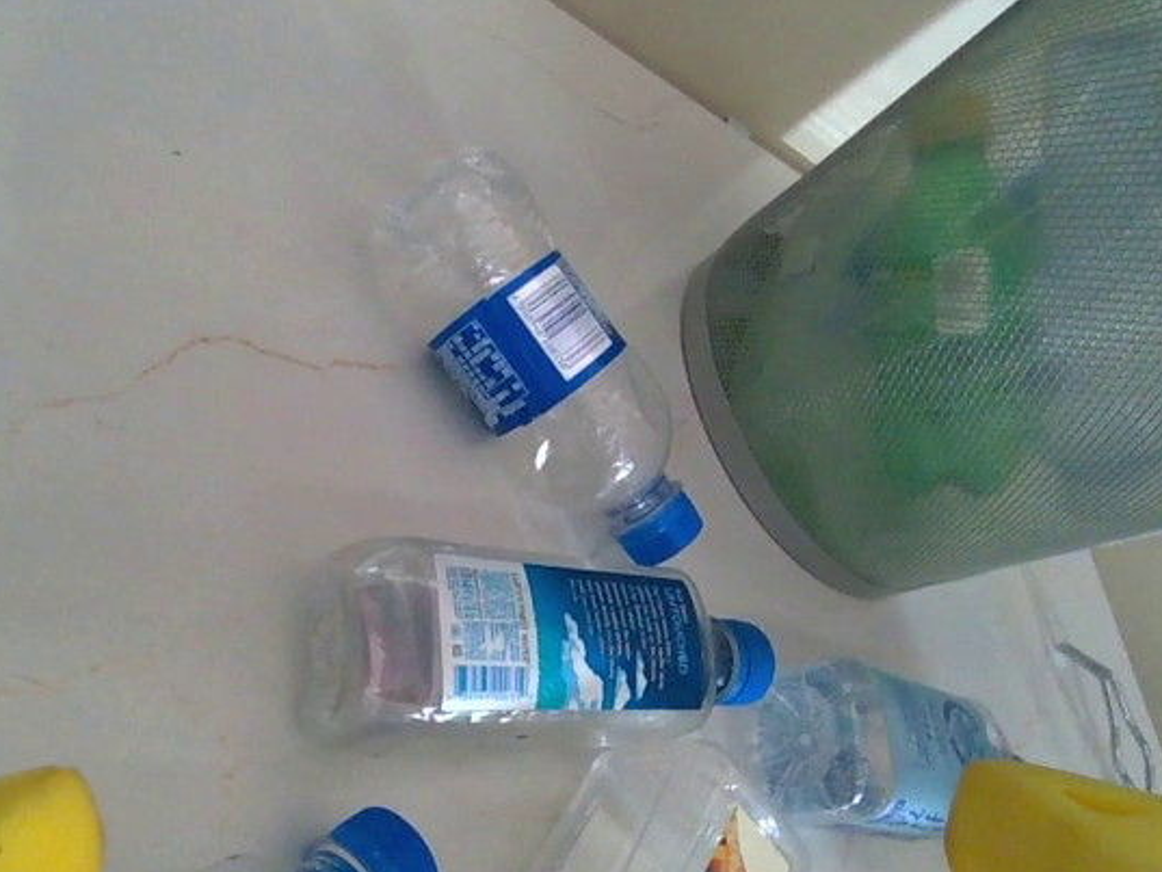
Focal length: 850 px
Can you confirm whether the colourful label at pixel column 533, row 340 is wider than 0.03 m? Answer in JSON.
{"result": true}

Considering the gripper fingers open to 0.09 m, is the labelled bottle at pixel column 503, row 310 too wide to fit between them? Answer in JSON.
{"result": false}

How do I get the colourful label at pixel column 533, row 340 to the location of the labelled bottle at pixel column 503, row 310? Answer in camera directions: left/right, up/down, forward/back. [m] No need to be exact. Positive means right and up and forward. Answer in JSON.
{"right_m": -0.01, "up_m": 0.01, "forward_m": 0.00}

